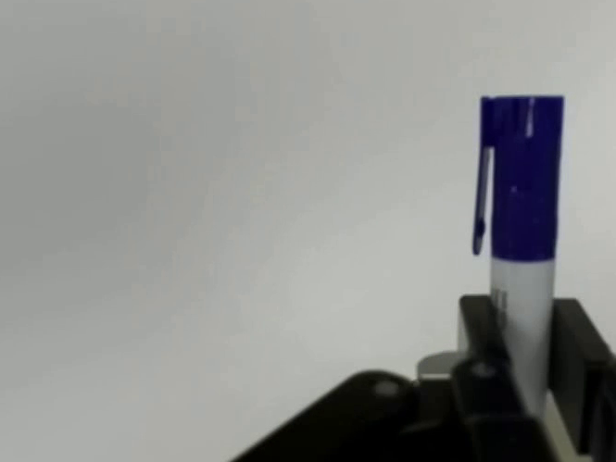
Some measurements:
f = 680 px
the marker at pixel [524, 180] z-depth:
14.8 cm
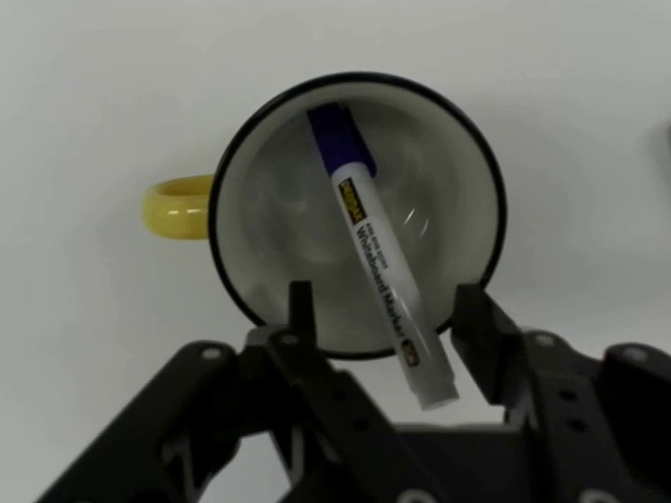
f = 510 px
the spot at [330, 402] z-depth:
9.5 cm
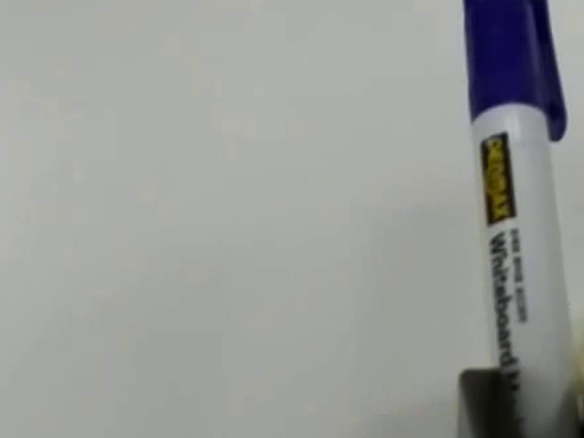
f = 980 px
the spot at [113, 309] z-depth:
39.3 cm
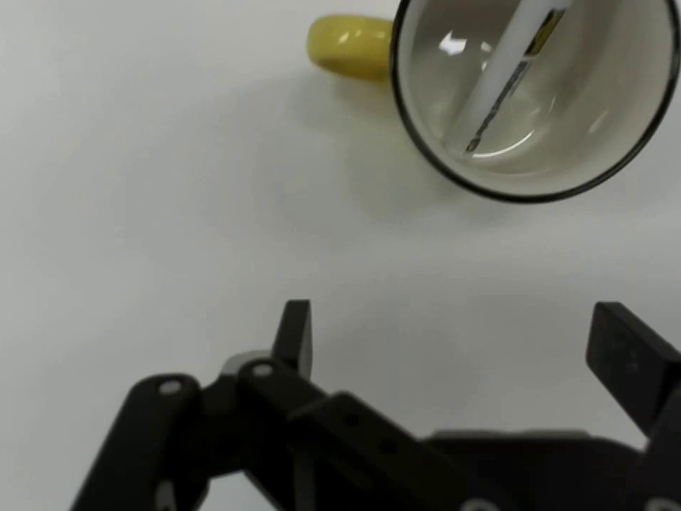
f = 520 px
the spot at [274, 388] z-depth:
10.9 cm
